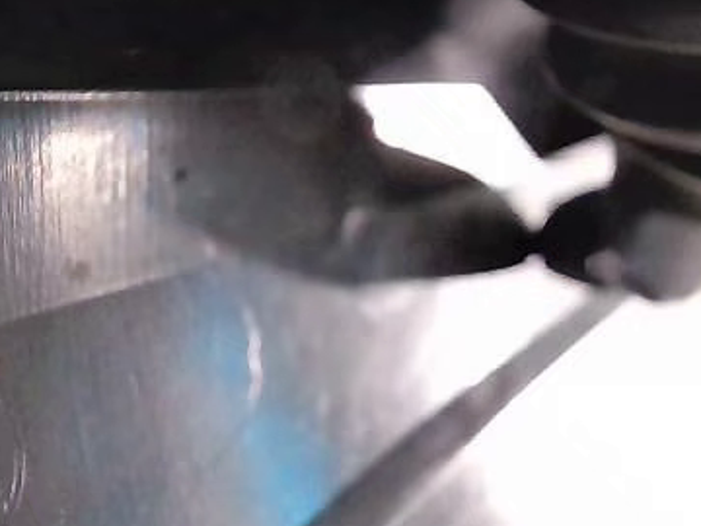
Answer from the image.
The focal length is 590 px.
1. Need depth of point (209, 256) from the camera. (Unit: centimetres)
8.6cm.
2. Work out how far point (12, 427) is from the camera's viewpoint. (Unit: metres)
0.070m.
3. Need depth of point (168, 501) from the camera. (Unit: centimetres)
7.8cm.
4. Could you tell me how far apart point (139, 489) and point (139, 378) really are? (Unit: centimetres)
1.4cm.
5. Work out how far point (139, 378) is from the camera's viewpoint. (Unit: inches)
3.1in.
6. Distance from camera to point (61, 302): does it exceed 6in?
No.
